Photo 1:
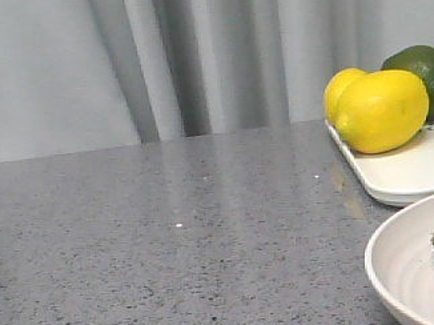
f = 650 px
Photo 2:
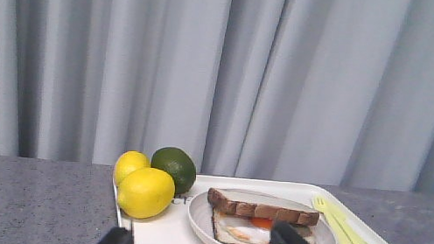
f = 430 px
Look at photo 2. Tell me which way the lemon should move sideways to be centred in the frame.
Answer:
right
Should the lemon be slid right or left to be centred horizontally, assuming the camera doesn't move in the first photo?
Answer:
left
